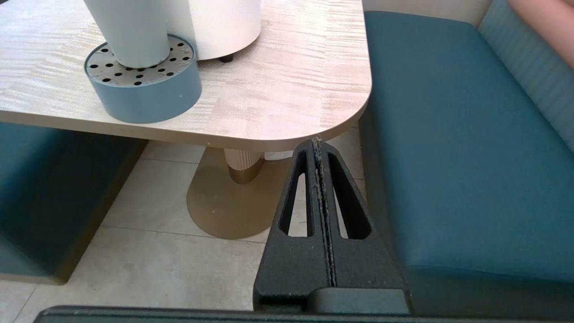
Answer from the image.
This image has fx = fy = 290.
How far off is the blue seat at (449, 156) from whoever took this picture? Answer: About 703 millimetres.
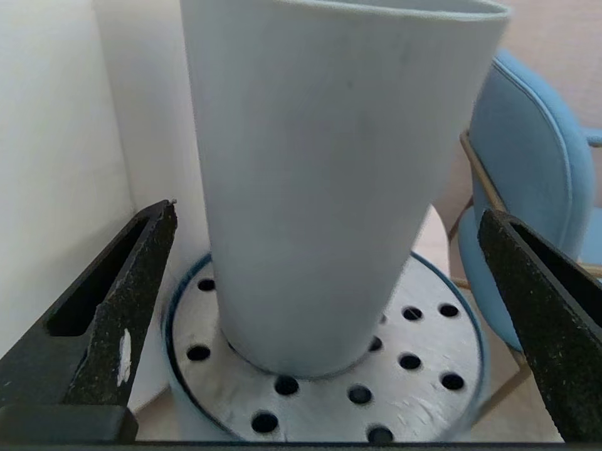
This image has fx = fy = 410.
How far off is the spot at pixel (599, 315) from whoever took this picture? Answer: About 86 millimetres.
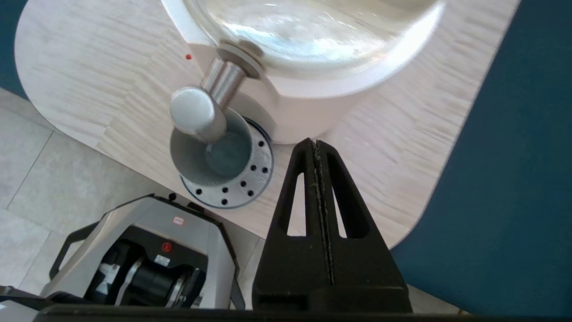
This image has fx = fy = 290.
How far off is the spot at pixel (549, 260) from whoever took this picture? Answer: About 738 millimetres.
